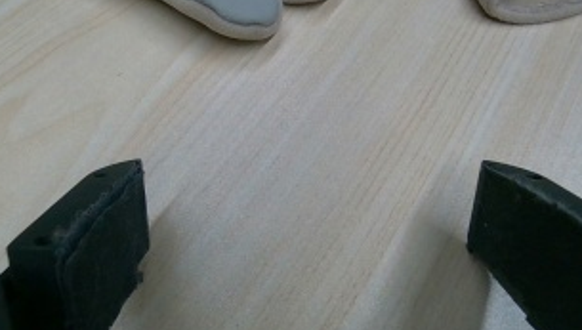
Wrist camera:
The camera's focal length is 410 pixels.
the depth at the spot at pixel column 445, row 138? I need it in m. 0.119 metres.
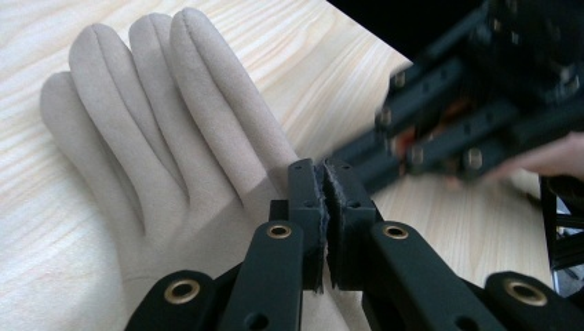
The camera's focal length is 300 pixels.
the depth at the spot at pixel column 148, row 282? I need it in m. 0.097 metres.
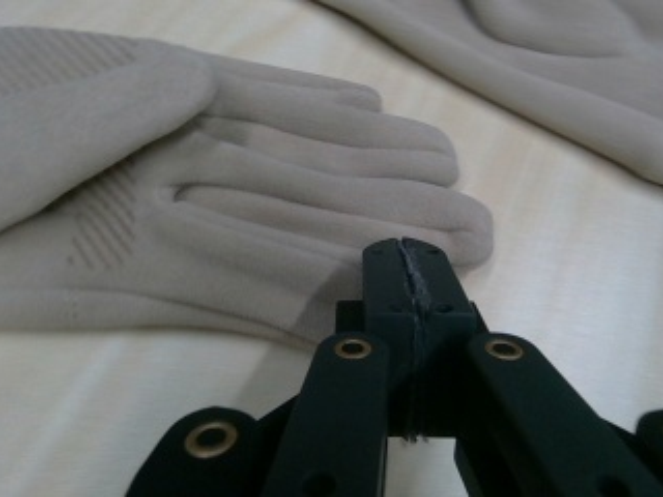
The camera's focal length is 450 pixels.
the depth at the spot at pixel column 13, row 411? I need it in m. 0.105 metres.
